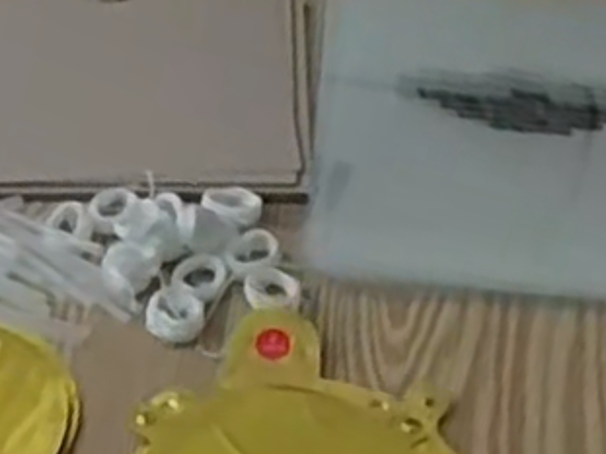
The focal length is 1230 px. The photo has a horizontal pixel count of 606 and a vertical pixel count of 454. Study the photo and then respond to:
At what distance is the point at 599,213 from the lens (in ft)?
1.97

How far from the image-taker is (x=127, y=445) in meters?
0.50

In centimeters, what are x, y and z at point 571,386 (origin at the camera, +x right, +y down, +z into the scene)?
(11.6, 7.0, 53.6)

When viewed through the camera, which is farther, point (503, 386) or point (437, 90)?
point (437, 90)

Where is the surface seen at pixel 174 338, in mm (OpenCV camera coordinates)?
(-57, 49, 542)

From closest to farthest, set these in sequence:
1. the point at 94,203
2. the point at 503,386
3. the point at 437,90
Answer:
the point at 503,386
the point at 94,203
the point at 437,90

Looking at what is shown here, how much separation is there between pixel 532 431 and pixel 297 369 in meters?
0.10

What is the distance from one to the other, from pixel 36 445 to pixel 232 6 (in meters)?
0.33

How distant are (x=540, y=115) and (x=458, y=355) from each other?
159 millimetres

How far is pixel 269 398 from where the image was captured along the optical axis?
20.50 inches

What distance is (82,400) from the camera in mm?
517

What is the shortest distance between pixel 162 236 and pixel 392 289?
0.11 m

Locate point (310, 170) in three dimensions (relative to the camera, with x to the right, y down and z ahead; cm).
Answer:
(0.4, -2.8, 62.0)

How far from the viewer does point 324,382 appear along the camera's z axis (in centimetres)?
52.8

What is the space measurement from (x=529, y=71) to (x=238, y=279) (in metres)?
0.22

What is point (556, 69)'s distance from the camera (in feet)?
2.22

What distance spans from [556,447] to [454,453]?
0.139 ft

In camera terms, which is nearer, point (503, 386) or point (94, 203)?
point (503, 386)

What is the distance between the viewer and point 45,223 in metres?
0.58

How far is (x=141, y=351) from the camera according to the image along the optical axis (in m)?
0.54

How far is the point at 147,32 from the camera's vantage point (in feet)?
2.34

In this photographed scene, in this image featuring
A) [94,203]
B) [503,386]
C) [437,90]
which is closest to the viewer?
[503,386]

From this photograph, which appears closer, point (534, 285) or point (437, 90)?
point (534, 285)
